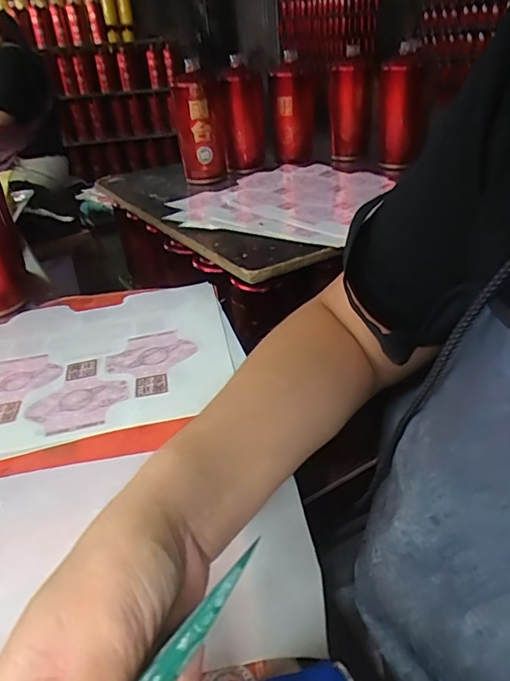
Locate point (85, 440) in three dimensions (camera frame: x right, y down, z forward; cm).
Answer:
(-13.9, 8.1, 41.0)

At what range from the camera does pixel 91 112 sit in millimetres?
2020

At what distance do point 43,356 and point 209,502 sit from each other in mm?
348

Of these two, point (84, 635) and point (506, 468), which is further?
point (506, 468)

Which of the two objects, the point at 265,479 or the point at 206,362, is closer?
the point at 265,479

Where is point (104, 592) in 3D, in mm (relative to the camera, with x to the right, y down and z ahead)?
(-55, 92, 182)

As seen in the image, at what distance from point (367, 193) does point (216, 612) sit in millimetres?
690

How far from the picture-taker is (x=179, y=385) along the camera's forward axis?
46.3 centimetres

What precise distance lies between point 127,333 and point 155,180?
478 millimetres

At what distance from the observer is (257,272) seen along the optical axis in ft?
1.837

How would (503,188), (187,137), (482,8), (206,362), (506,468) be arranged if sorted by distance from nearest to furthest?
(506,468)
(503,188)
(206,362)
(187,137)
(482,8)

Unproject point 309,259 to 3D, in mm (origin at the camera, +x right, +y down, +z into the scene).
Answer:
(64, -94, 584)

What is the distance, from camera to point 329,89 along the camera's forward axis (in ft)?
2.853

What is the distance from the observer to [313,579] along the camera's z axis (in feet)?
0.992

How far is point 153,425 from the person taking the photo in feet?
1.373

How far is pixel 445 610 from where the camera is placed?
0.740 feet

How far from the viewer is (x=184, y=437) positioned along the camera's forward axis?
0.266 metres

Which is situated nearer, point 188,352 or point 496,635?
point 496,635

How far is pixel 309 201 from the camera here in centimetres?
74.0

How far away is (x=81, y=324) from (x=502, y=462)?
0.490m

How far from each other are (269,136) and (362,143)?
0.576ft

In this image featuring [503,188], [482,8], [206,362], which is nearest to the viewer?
[503,188]

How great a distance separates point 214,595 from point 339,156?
912 mm
